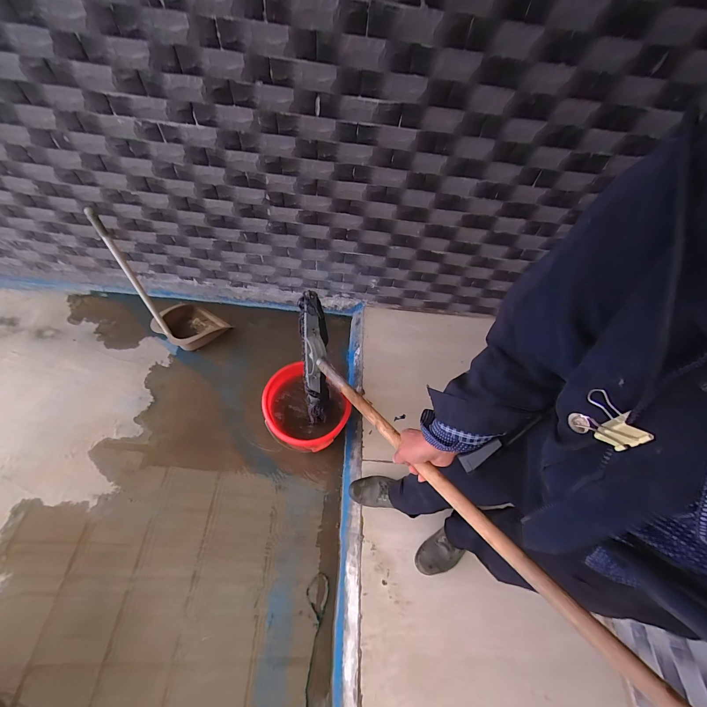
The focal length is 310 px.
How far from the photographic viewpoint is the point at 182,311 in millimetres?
1545

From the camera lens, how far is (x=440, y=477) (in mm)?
548

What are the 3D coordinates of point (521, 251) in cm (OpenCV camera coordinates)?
(71.0, -43.4, 133.5)

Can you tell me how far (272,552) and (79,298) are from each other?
1528 mm

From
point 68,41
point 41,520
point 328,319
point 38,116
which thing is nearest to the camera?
point 68,41

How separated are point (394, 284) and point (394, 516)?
100.5 cm

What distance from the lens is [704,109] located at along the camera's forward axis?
3.041 ft

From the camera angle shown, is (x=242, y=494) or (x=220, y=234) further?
(x=220, y=234)

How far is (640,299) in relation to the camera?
180mm

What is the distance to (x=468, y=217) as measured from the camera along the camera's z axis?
1219 millimetres

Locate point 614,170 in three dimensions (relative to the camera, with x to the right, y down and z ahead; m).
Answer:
(0.873, -0.612, 1.053)

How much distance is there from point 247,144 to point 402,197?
1.772 ft

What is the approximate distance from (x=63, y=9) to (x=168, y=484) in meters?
1.362

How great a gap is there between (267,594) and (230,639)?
149mm

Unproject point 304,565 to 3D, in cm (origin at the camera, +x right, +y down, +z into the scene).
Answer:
(-16.9, 72.7, 108.1)

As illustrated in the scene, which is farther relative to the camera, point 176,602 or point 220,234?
point 220,234

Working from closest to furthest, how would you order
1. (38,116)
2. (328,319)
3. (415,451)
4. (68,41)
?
(415,451) → (68,41) → (38,116) → (328,319)

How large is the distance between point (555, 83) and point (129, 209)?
4.756 feet

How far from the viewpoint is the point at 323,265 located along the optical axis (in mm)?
1425

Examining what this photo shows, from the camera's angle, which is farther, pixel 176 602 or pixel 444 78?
pixel 176 602

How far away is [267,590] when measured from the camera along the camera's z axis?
1.031 metres

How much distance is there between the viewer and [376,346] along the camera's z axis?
1.526 m

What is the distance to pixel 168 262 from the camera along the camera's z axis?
1.430m
